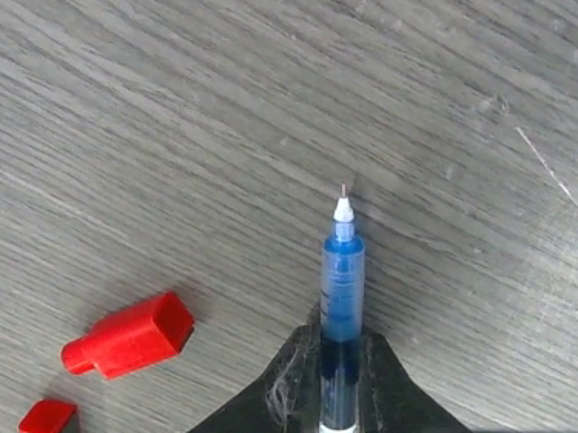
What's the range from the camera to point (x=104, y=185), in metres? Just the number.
0.143
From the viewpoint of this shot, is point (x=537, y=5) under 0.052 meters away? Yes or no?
No
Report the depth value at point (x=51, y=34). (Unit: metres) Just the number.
0.130
